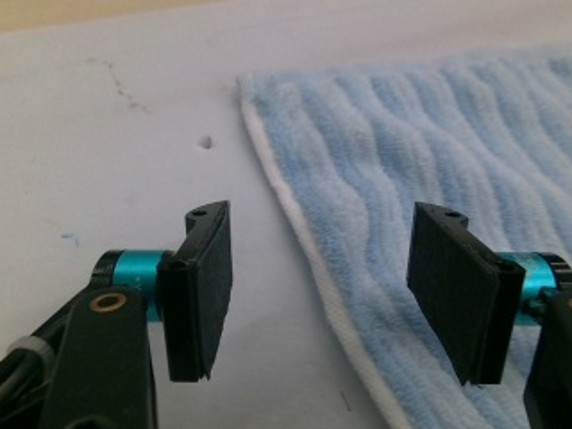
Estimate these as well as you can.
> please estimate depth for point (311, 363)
About 0.113 metres from the camera.
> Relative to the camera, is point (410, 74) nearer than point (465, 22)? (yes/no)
Yes
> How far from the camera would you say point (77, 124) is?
About 0.150 metres from the camera.
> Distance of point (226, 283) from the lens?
Depth: 0.094 metres.
